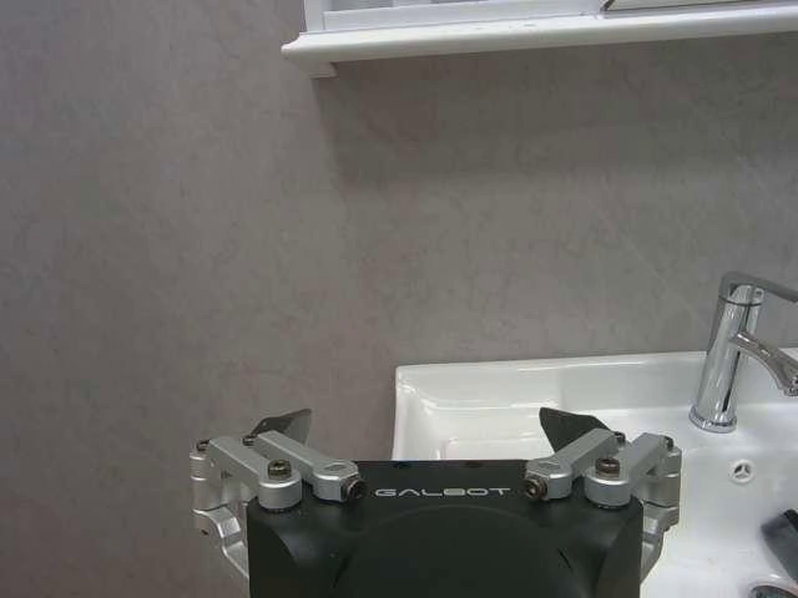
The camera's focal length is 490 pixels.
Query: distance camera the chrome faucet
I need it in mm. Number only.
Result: 530
